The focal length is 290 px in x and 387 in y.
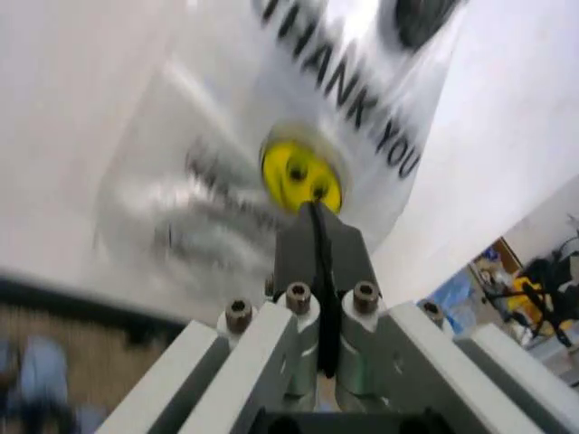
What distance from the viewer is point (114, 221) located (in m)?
0.297

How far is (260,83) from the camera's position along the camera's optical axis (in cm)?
26.8

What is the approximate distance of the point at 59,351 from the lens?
1.348 ft

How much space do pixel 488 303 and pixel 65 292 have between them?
3.616 metres

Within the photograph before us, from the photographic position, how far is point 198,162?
0.291 m

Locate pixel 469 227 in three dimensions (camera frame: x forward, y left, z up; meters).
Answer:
(0.564, -0.355, -0.013)

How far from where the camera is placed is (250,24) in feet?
0.817

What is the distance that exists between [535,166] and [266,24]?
1.692 ft

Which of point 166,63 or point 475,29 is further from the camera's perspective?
point 475,29

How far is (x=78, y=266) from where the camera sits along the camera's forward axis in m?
0.392

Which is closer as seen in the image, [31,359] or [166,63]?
[166,63]

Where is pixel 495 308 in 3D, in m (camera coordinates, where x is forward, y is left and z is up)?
(3.014, -2.162, -0.701)

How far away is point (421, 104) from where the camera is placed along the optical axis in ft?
1.045

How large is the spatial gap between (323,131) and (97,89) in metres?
0.218

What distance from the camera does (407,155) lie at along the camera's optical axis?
34.7 centimetres

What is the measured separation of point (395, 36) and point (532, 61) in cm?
23.9
